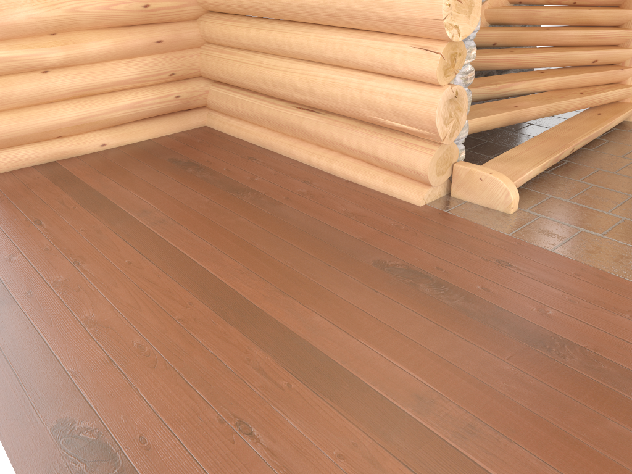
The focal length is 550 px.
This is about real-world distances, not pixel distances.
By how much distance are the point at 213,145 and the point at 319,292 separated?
2.88 meters

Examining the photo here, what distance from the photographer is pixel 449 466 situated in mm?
2069

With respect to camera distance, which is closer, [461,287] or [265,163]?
[461,287]

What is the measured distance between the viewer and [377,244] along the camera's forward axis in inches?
143

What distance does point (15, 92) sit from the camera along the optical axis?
479 centimetres

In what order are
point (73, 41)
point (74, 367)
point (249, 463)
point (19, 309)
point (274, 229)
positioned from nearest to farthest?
point (249, 463)
point (74, 367)
point (19, 309)
point (274, 229)
point (73, 41)

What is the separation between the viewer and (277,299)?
3082 millimetres

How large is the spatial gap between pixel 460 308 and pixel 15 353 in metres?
2.29

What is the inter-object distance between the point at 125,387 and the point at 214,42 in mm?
4177

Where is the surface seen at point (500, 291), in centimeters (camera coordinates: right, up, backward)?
(104, -31, -310)

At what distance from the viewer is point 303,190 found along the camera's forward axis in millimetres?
4448

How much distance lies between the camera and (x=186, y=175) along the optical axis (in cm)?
480

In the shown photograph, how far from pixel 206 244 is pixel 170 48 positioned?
287 centimetres

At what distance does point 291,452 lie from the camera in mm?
2145

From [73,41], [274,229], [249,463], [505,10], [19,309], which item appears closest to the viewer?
[249,463]

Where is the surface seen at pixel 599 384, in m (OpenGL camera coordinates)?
(1.26, -0.65, -2.43)

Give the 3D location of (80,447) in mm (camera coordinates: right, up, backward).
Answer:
(-942, -841, -2189)

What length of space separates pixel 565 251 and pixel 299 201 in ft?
6.31

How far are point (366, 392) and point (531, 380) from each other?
75 cm

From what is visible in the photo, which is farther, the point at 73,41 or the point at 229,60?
the point at 229,60

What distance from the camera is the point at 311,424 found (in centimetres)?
227

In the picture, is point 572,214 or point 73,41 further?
point 73,41

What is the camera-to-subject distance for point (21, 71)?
4819mm
